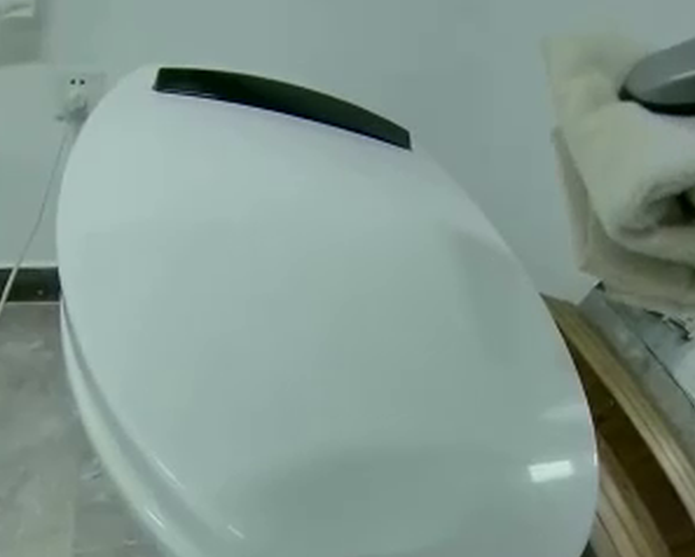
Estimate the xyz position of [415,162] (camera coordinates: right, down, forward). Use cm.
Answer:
(8.1, -14.4, 44.8)

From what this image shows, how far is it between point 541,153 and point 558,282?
20.70 inches

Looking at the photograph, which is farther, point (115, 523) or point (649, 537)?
point (649, 537)

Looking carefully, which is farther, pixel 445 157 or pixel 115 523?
pixel 445 157

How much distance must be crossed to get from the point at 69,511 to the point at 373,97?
0.89 m

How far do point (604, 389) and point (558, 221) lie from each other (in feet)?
1.71

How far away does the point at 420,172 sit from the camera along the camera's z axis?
0.43 m

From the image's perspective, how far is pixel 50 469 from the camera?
16.07 inches

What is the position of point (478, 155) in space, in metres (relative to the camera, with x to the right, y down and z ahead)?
(0.299, -0.298, 0.837)

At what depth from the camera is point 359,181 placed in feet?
1.09

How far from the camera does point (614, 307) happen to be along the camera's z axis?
123.8cm

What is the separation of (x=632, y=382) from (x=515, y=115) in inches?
35.21

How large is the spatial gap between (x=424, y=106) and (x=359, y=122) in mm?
374

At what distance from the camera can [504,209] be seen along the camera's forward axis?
0.95 metres

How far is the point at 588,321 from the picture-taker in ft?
3.97

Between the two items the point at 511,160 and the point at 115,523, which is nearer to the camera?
the point at 115,523

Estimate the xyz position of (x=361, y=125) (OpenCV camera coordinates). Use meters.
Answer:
(0.016, -0.185, 0.440)

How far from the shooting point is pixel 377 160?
39.6cm

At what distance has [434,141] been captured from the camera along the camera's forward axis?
31.13 inches

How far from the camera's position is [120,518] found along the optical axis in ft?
1.27

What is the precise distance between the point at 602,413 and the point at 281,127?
1.07 metres
